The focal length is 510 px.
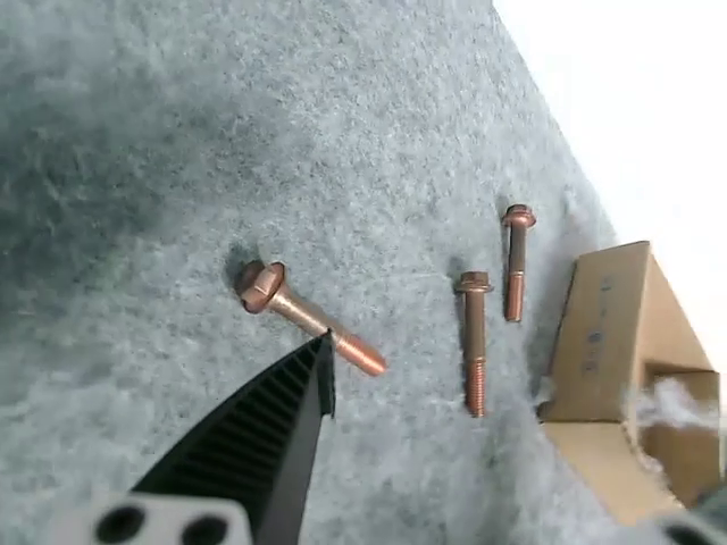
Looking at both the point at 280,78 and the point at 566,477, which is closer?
the point at 280,78

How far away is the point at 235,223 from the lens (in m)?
0.19

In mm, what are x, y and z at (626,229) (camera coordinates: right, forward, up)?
(240, 470, 40)

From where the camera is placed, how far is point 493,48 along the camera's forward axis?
0.38 metres

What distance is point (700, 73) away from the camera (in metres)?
0.37

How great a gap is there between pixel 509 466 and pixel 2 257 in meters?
0.24

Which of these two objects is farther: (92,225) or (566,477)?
(566,477)

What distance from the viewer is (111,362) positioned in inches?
5.78

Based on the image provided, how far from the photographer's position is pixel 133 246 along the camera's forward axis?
0.16m

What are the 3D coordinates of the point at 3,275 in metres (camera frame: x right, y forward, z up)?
(-0.094, 0.134, -0.001)

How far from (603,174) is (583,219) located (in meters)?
0.06

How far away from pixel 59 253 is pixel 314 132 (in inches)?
4.72

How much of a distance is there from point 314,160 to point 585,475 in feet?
0.82

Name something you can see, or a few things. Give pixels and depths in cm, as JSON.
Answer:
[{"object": "box", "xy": [609, 340], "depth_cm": 31.3}]

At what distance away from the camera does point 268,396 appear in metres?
0.11

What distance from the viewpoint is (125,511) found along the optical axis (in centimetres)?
7.3

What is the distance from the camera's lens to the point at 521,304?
1.053 ft

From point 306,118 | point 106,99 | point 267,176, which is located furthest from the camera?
point 306,118
